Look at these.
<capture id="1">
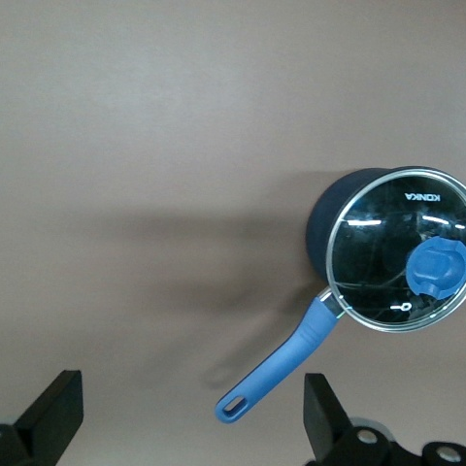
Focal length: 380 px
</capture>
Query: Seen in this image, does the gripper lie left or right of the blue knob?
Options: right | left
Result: left
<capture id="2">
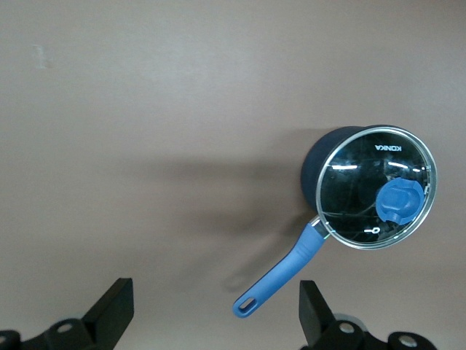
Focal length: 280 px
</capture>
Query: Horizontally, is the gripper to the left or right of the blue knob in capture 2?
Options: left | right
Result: left
